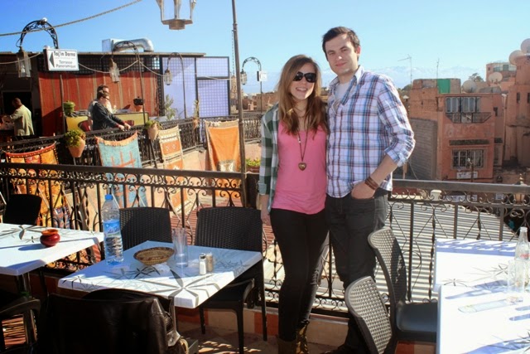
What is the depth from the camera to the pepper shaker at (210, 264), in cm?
265.6
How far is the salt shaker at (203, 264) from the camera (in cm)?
261.5
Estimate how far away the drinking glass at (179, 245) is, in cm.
277.5
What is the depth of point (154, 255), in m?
2.791
